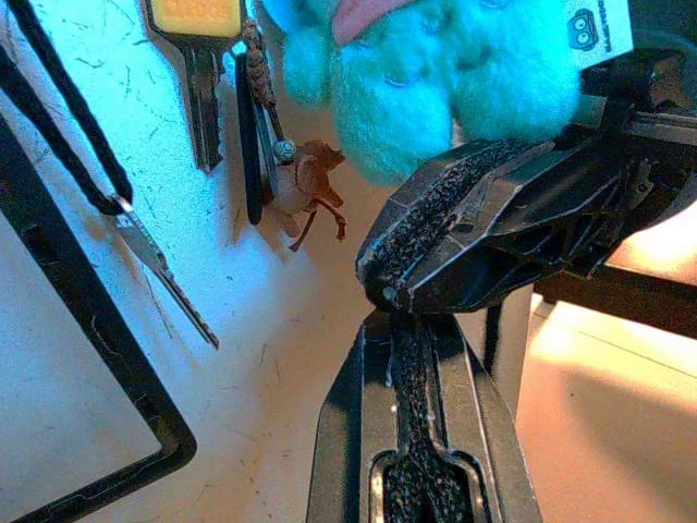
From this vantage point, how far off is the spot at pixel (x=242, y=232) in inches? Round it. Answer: Around 5 inches.
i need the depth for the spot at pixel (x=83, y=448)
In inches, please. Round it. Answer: Depth: 5 inches.
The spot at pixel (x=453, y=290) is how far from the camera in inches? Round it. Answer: It's roughly 3 inches from the lens.
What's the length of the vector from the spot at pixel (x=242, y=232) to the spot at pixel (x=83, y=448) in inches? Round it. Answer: About 3 inches.
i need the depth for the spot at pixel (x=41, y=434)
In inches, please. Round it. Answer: 4 inches from the camera.
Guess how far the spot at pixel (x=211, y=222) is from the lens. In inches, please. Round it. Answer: It's about 5 inches away.
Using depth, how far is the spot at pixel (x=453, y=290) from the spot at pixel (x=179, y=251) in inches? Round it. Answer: About 3 inches, straight-line.
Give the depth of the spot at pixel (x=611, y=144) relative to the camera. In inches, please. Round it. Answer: Somewhere near 4 inches.
